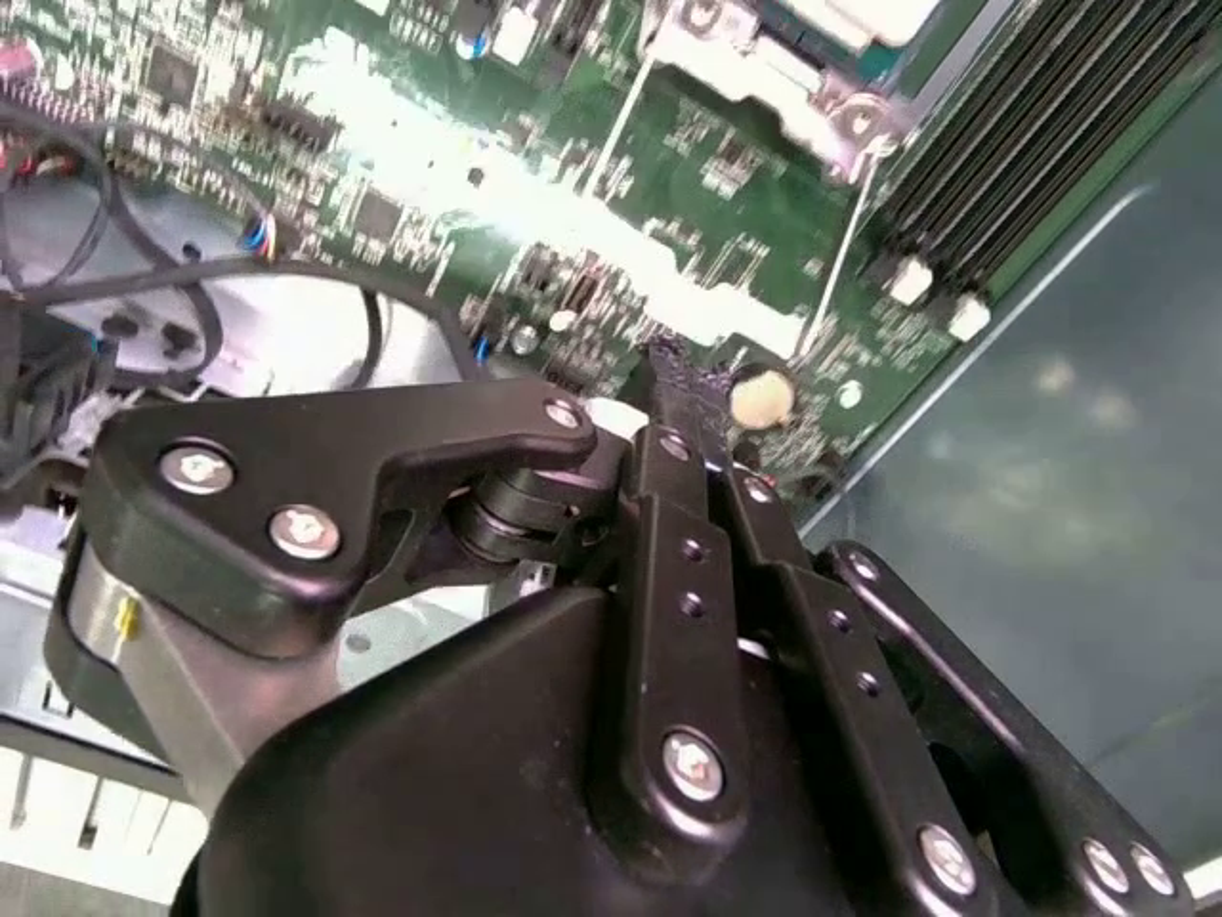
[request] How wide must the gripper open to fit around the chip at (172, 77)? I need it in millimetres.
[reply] 12 mm.
